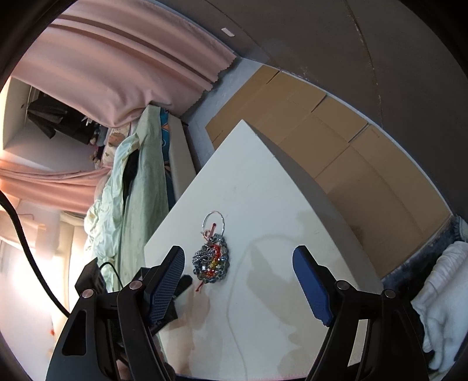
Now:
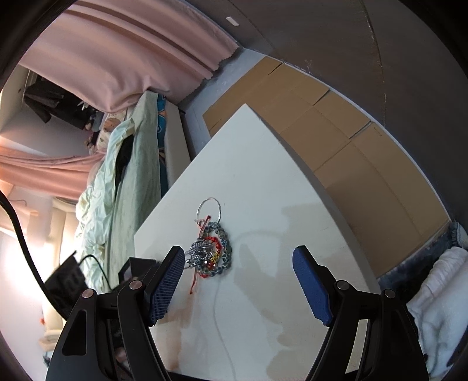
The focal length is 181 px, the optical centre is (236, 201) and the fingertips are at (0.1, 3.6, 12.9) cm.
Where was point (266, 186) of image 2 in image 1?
[265, 198]
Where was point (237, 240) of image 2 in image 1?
[240, 250]
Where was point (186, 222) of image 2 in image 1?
[193, 233]
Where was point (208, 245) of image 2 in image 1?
[212, 253]
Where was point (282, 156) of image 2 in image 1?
[277, 169]
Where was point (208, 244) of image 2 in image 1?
[212, 253]
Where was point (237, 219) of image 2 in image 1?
[239, 230]
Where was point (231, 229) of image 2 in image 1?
[234, 238]
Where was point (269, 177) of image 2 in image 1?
[267, 189]
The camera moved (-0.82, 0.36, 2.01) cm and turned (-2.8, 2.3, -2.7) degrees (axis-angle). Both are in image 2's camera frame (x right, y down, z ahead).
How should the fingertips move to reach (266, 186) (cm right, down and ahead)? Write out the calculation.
Match in image 1: (265, 198)
Lens distortion: small
Without the rotation = (265, 198) rotated by (2.8, -2.3, 2.7) degrees = (258, 190)
Parallax in x = 258 − 266 = -8 px, too small to triangulate
Depth ≈ 19.8 cm
Right of the camera = (x − centre x) × depth / focal length = (266 − 236) × 19.8 / 181 = 3.3 cm
Down from the camera = (y − centre y) × depth / focal length = (186 − 201) × 19.8 / 181 = -1.6 cm
From the fingertips = (right, down, depth) − fingertips = (3.3, -1.6, 19.8) − (0.1, 3.6, 12.9) = (3.2, -5.2, 6.9) cm
Would the fingertips close on that exact spot? no
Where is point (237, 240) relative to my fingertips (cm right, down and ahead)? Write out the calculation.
Match in image 1: (240, 250)
Lens distortion: small
Without the rotation = (240, 250) rotated by (2.8, -2.3, 2.7) degrees = (231, 241)
Parallax in x = 231 − 237 = -6 px, too small to triangulate
Depth ≈ 21.0 cm
Right of the camera = (x − centre x) × depth / focal length = (237 − 236) × 21.0 / 181 = 0.1 cm
Down from the camera = (y − centre y) × depth / focal length = (240 − 201) × 21.0 / 181 = 4.5 cm
From the fingertips = (right, down, depth) − fingertips = (0.1, 4.5, 21.0) − (0.1, 3.6, 12.9) = (0.0, 0.9, 8.1) cm
Would the fingertips close on that exact spot? no
